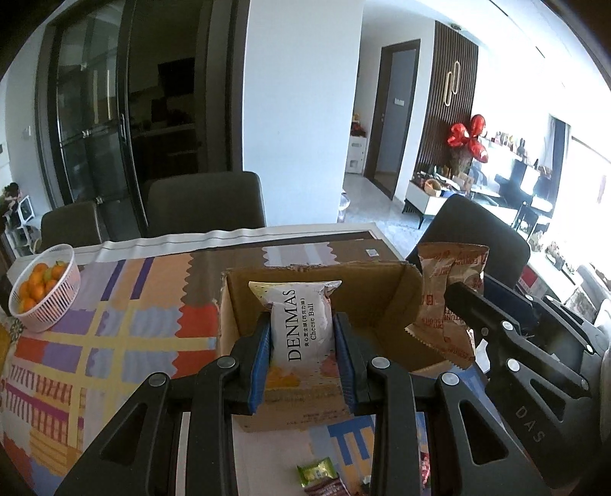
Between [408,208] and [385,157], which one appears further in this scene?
[385,157]

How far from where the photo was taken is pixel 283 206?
4.564 ft

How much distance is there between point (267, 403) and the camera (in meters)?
0.147

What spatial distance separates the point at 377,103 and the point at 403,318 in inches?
135.24

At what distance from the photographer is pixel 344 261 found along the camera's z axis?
51.8 centimetres

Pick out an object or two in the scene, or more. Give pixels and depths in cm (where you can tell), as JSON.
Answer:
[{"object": "open cardboard box", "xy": [385, 301], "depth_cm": 32.2}, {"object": "brown bag", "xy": [436, 318]}, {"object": "bright patterned cloth", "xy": [114, 343], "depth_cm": 29.1}, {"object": "white snack bag", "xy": [299, 330], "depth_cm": 10.3}, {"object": "small green candy", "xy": [316, 472]}]

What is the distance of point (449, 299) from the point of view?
0.116 metres

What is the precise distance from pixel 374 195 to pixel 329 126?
1843mm

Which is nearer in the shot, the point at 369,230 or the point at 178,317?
the point at 178,317

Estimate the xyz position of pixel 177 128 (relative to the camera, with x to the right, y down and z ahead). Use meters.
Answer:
(-1.641, -1.724, 2.399)

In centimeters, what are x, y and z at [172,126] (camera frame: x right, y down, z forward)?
(-176.6, -180.0, 243.6)

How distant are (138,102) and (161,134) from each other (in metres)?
0.815

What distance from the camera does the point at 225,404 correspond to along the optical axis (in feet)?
0.206

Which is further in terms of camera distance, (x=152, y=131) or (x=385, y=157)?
(x=385, y=157)

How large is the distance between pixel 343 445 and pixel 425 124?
8.385 feet

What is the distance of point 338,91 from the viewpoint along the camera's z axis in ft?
3.307

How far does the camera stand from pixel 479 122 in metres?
1.690

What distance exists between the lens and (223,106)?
105.4cm
